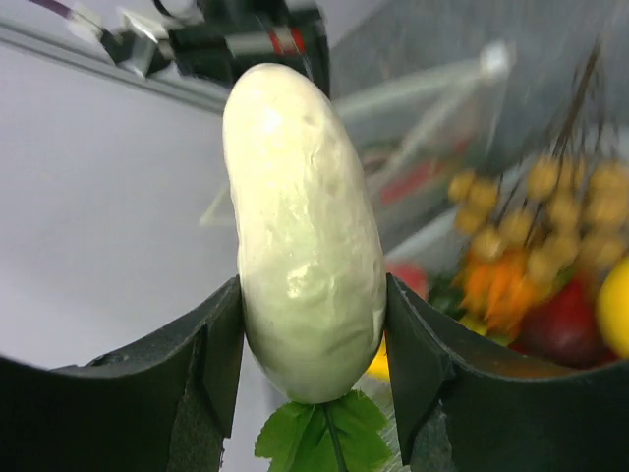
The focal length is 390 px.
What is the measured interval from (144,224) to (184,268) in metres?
0.100

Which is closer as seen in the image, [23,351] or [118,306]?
[23,351]

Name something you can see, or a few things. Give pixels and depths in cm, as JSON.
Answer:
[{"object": "pale white toy vegetable", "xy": [305, 246], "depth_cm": 12.5}]

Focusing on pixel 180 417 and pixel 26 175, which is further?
pixel 26 175

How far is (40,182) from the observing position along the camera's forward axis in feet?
1.854

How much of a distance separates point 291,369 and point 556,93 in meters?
0.422

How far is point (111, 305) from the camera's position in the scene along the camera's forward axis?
0.588 meters

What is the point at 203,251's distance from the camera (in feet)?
2.344

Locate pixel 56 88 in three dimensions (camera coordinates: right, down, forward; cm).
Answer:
(-42.4, -23.9, 61.2)

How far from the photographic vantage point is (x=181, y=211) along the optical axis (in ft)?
2.310

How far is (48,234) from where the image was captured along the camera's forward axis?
0.555 metres

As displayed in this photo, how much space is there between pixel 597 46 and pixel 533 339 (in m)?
0.307

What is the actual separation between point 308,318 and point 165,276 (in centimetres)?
59.2

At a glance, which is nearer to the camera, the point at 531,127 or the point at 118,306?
the point at 531,127

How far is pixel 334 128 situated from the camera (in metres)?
0.137

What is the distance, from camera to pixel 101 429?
0.054 m

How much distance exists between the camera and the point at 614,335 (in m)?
0.249

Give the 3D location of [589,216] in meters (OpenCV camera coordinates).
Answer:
(0.182, -0.014, 0.258)
